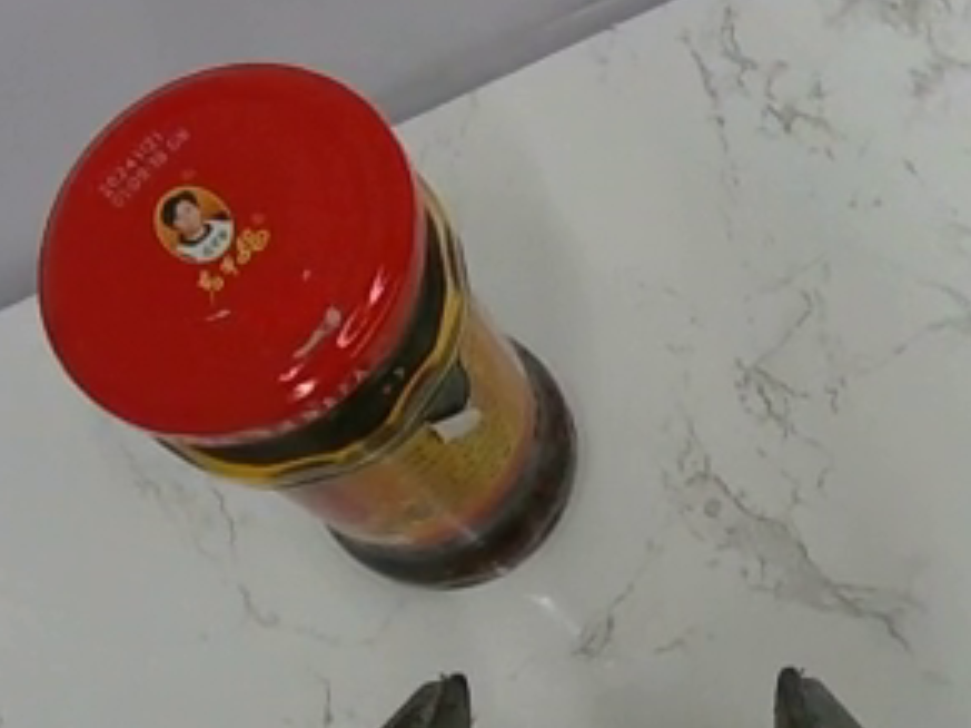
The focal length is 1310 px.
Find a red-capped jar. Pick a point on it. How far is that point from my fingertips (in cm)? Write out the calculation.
Where the fingertips would meet: pixel (629, 713), depth ≈ 14.9 cm
Red-capped jar: pixel (258, 295), depth ≈ 20.7 cm
Ahead = object depth − fingertip depth = 20.7 − 14.9 = 5.8 cm
Right of the fingertips ≈ -5.9 cm
Down from the fingertips ≈ -5.9 cm
Straight-line distance = √(ahead² + right² + down²) = √(5.8² + (-5.9)² + (-5.9)²) = 10.2 cm
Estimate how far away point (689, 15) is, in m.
0.362
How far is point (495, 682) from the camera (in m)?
0.326
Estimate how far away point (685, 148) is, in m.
0.353
